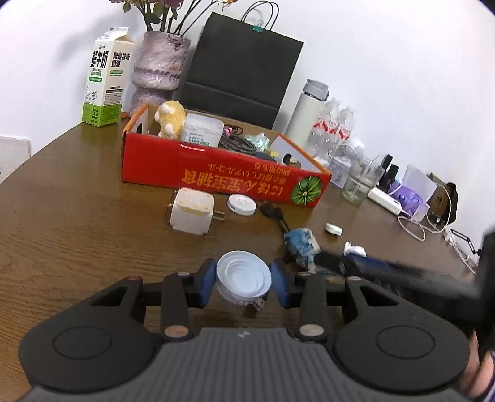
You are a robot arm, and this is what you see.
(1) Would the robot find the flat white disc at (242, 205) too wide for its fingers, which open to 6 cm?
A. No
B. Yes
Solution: A
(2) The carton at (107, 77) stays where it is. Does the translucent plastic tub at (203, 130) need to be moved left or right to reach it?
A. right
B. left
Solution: B
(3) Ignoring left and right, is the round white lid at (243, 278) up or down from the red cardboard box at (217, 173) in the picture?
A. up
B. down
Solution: B
